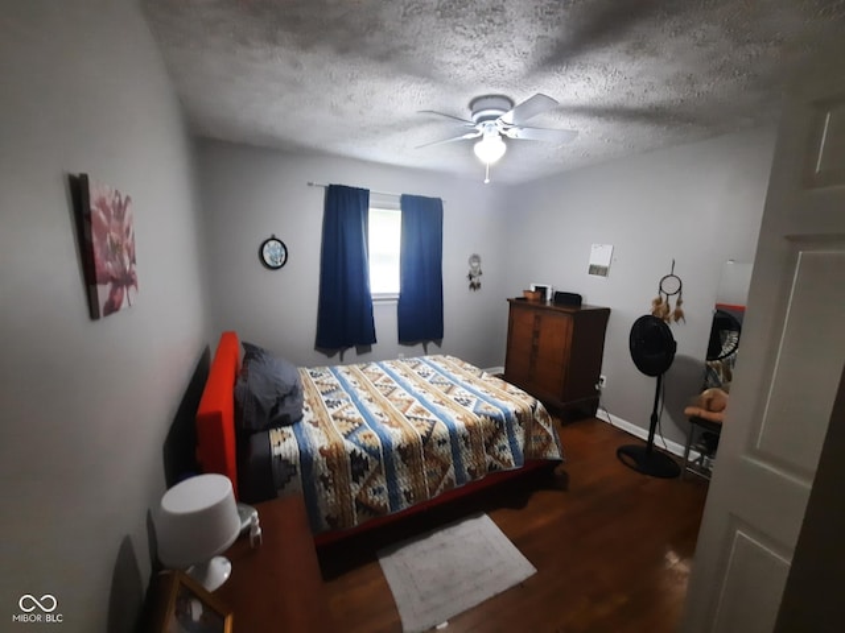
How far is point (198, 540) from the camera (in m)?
0.871
